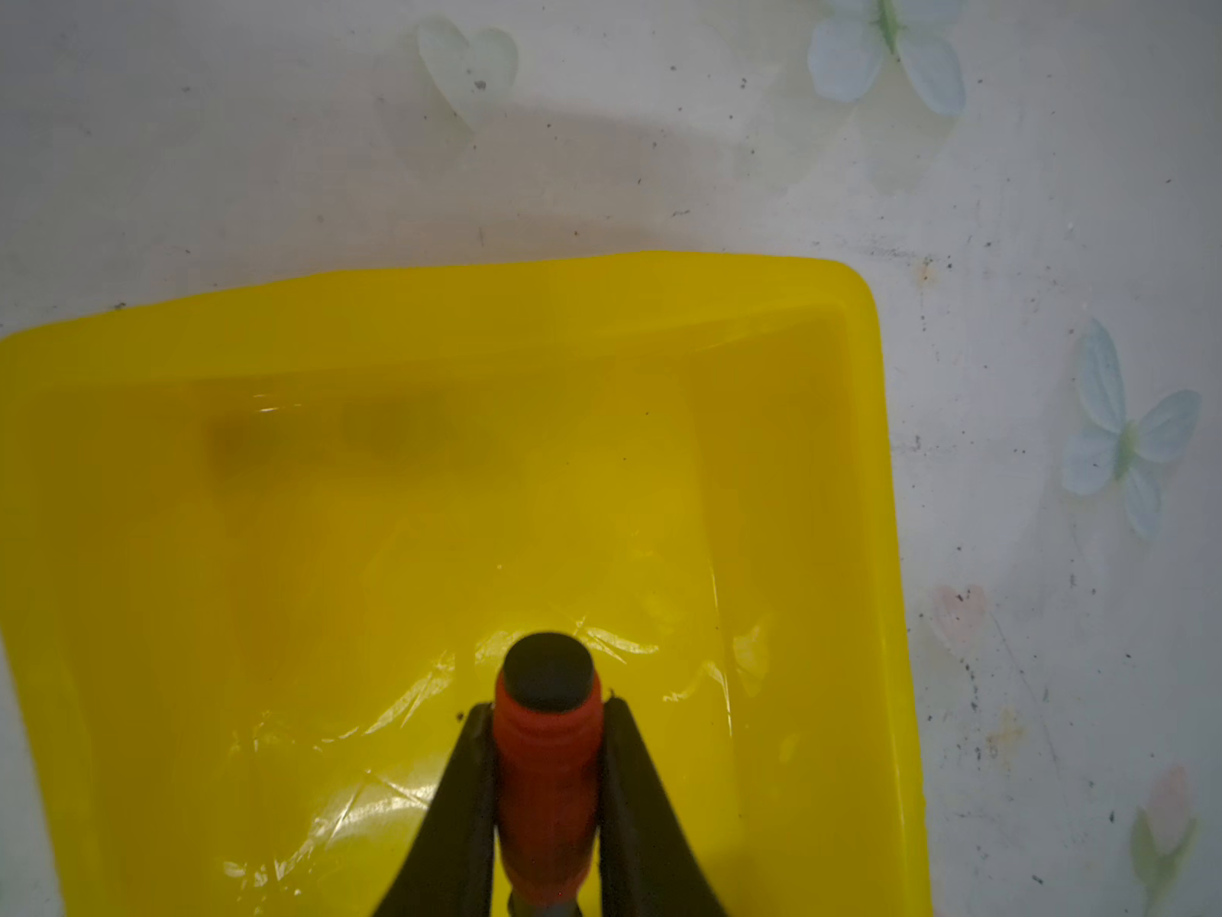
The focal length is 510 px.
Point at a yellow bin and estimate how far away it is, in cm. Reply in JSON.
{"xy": [304, 485], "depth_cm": 15.6}
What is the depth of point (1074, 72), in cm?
26.1
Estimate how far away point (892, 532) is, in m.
0.136
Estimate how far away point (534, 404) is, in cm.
17.7
